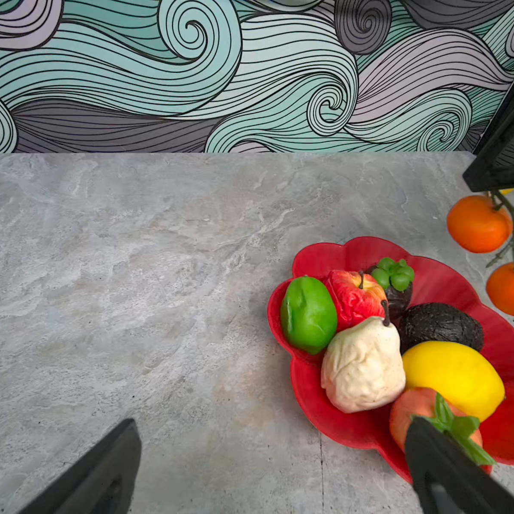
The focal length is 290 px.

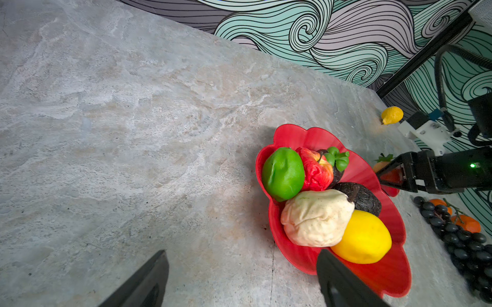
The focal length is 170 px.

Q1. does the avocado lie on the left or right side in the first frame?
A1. right

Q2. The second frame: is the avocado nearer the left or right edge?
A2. right

